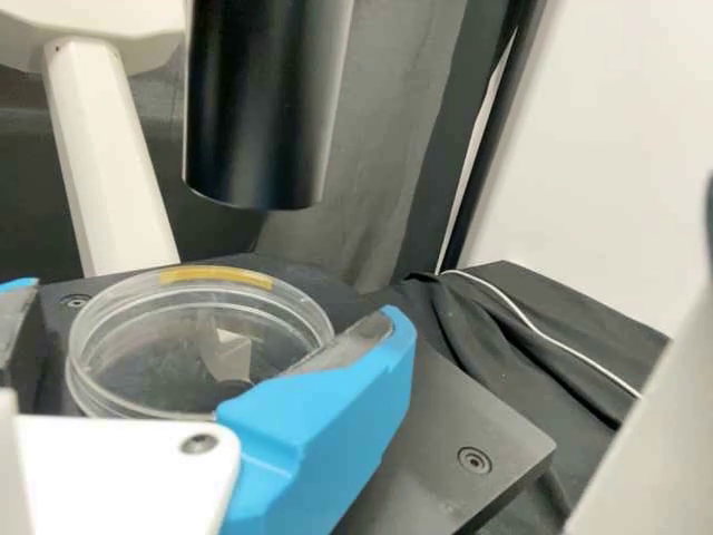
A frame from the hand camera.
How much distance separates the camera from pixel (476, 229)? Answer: 929 mm
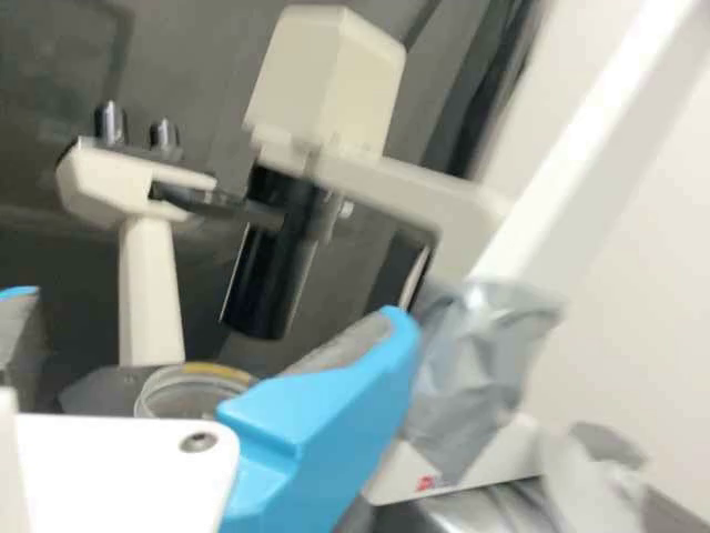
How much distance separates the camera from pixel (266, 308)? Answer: 291 mm
